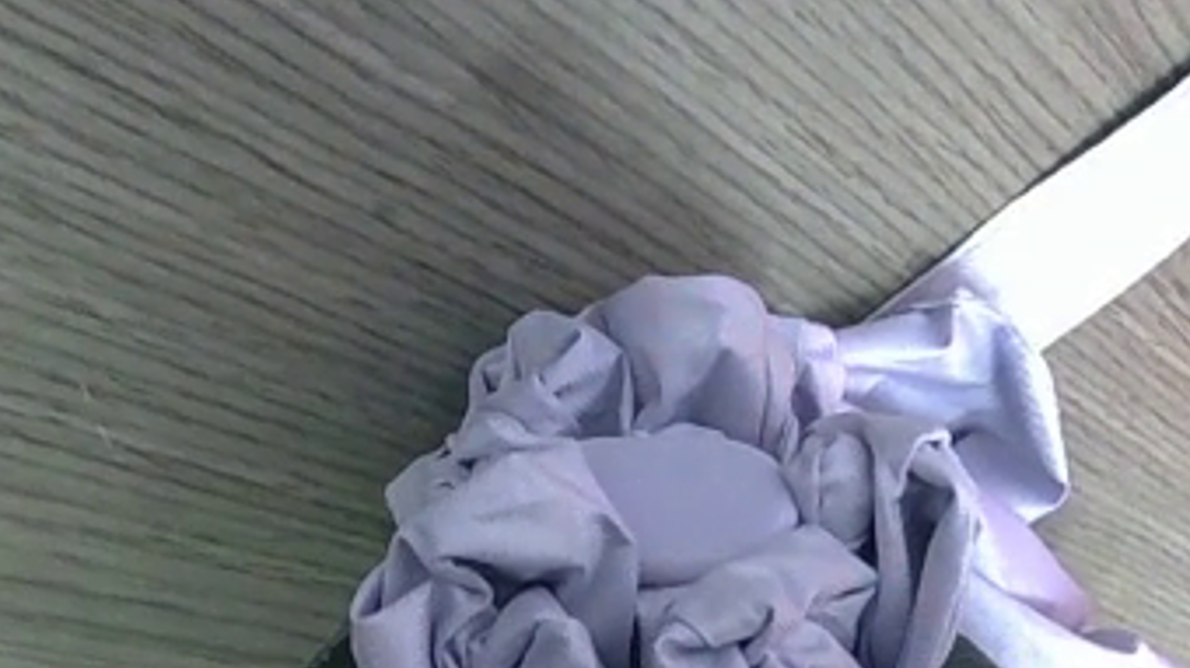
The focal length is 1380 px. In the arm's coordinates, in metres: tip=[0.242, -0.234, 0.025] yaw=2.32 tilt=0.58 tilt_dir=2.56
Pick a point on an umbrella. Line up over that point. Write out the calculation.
Umbrella: at (659, 603)
Going straight down, the gripper lands at: (591, 511)
Gap right in the image ≈ -0.016 m (measured parallel to the ground, though from here the point appears right of the landing spot)
Gap up in the image ≈ 0.034 m (measured parallel to the ground, though from here the point appears below the landing spot)
Image right, in the arm's axes = (cos(yaw), sin(yaw)) = (cos(2.32), sin(2.32)) = (-0.681, 0.732)
Image up, in the arm's axes = (-sin(yaw), cos(yaw)) = (-0.732, -0.681)
Move = gap right × image right + gap up × image up = -0.016 × (-0.681, 0.732) + 0.034 × (-0.732, -0.681) = (-0.014, -0.035) m
Goal = tip + move = (0.242, -0.234) + (-0.014, -0.035) = (0.228, -0.269) m
Distance to move = √((-0.014)² + (-0.035)²) = 0.038 m
Lined up before moving (within 0.02 m)? 0.038 ≥ 0.02, so no
